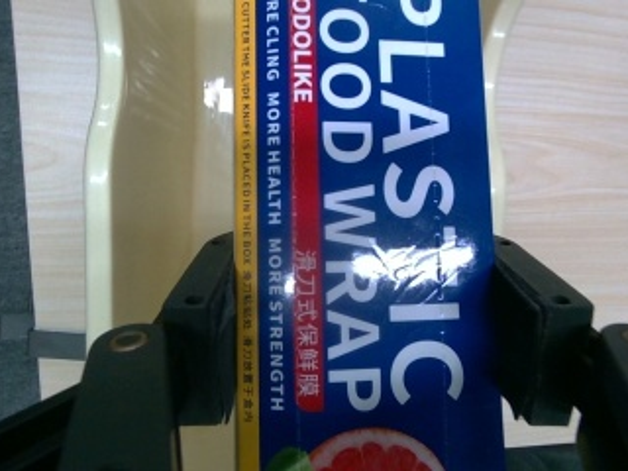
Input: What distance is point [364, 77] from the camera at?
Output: About 96 millimetres.
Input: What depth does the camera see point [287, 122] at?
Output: 95 millimetres from the camera.
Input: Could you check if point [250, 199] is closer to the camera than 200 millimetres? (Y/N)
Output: Y.
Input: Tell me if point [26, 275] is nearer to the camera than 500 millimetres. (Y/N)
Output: N.
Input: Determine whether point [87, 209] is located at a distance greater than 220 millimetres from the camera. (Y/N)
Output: N.
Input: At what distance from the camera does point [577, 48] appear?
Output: It's roughly 333 millimetres from the lens.
